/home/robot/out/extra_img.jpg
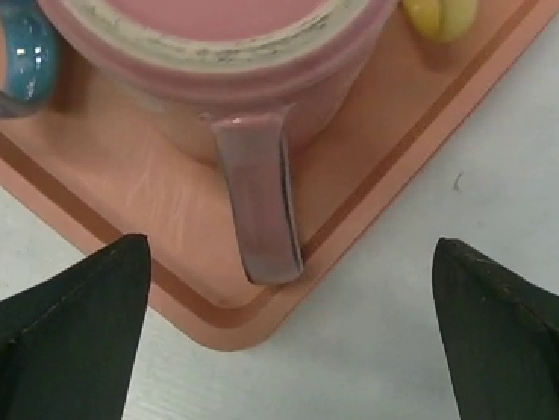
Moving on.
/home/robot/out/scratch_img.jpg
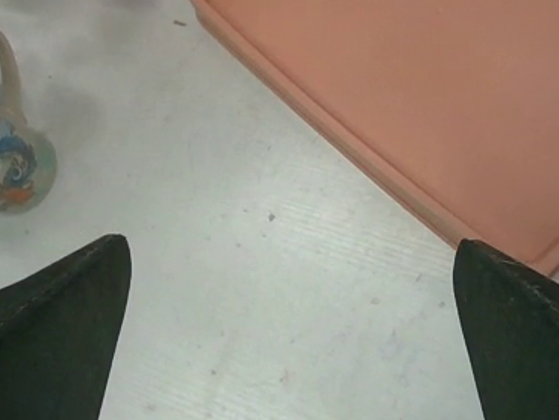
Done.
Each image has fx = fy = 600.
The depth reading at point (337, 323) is 0.399 m.
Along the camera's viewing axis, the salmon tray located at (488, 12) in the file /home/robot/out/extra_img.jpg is 0.235 m out.
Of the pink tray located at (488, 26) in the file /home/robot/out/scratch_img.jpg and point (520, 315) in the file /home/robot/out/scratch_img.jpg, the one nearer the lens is point (520, 315) in the file /home/robot/out/scratch_img.jpg.
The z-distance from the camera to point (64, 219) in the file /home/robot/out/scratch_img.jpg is 0.478 m.
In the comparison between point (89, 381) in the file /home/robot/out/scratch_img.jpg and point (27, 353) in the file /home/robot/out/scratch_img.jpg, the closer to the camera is point (27, 353) in the file /home/robot/out/scratch_img.jpg.
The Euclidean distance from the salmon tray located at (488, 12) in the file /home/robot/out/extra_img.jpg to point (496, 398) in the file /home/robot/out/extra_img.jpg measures 0.178 m.
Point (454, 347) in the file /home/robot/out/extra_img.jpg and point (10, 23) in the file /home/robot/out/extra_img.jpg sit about 0.179 m from each other.
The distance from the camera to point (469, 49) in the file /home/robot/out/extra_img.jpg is 0.233 m.
